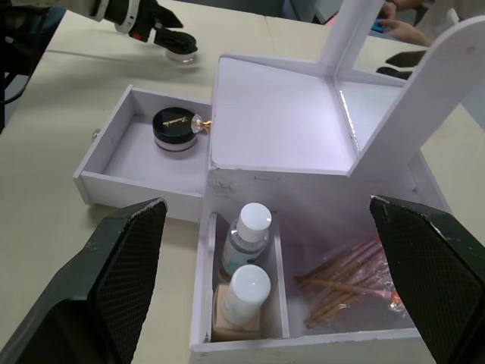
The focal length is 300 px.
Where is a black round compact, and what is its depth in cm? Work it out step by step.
Location: (172, 121)
Edge pixels: (174, 108), (174, 151)
Span in pixels = 151 − 108 = 43 px
Real span ≈ 5.6 cm
Distance from the camera = focal length × real span / span in pixels = 300 × 5.6 / 43 = 39.1 cm
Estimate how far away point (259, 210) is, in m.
0.216
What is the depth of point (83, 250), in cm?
6.5
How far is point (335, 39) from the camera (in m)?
0.311
